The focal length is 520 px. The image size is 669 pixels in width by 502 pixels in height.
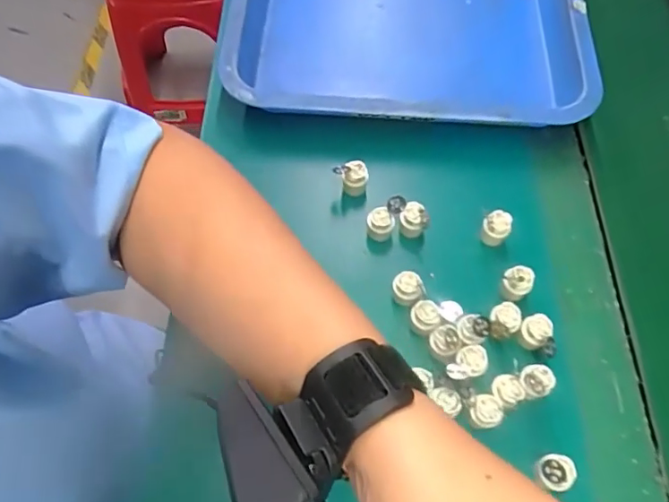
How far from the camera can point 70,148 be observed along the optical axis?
0.25m

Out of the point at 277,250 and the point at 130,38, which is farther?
the point at 130,38

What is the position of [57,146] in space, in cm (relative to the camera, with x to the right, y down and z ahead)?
(-12.9, -4.8, 24.2)

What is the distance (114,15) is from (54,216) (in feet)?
3.37

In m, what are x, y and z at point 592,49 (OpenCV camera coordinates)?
(0.246, -0.192, 0.497)

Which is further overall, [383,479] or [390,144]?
[390,144]

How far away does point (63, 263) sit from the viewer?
274 millimetres

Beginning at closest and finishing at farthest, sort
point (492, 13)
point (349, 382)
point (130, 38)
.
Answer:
point (349, 382), point (492, 13), point (130, 38)

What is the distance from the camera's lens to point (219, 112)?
48.3cm

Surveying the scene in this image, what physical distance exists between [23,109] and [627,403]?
1.376 feet

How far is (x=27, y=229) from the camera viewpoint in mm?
237

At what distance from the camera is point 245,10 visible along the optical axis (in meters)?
0.51

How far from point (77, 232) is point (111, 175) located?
35mm

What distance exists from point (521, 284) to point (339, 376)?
8.79 inches

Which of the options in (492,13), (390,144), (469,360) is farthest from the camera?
(492,13)

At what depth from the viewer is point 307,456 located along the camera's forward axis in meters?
0.21

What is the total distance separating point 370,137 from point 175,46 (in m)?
1.16

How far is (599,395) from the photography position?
38.5cm

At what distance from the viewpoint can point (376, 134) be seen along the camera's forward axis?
1.578 feet

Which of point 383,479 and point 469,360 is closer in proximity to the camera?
point 383,479

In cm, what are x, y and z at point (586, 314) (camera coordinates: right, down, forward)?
(19.9, 5.0, 41.2)

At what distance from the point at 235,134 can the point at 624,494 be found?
422 mm

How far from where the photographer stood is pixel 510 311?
0.38 metres
